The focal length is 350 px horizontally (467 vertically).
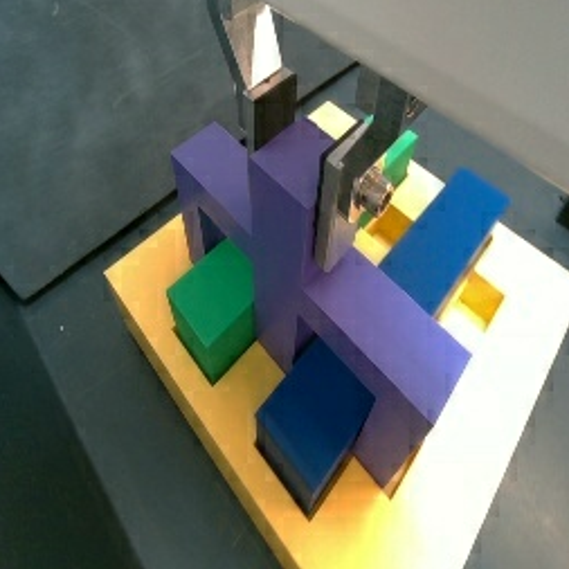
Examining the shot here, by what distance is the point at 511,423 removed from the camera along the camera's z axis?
0.633ft

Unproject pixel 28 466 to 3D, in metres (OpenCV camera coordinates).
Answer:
(-0.127, 0.068, 0.170)

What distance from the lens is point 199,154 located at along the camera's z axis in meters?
0.186

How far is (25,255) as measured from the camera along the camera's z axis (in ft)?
0.896

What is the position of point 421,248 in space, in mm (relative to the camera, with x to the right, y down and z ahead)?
(83, -16, 214)

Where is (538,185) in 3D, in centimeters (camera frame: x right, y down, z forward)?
(26.7, -7.8, 37.2)

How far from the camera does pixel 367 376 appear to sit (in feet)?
0.461

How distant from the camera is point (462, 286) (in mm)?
253

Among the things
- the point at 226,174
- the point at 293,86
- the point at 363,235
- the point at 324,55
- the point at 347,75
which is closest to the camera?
the point at 293,86

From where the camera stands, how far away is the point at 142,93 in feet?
1.044

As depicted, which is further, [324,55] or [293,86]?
[324,55]

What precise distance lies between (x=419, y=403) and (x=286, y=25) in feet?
1.235

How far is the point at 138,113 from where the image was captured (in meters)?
0.317

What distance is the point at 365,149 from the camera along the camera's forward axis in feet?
0.361

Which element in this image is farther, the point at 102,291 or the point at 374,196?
the point at 102,291

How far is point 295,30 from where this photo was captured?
0.409 meters

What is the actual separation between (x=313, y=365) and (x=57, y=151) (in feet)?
0.837

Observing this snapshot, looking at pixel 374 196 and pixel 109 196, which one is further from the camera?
pixel 109 196

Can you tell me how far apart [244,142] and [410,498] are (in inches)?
12.15

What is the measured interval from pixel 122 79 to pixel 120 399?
0.688 ft

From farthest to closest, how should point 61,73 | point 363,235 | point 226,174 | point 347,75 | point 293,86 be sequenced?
point 347,75, point 61,73, point 363,235, point 226,174, point 293,86

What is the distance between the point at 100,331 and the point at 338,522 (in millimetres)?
208

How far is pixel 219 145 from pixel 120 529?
7.03 inches
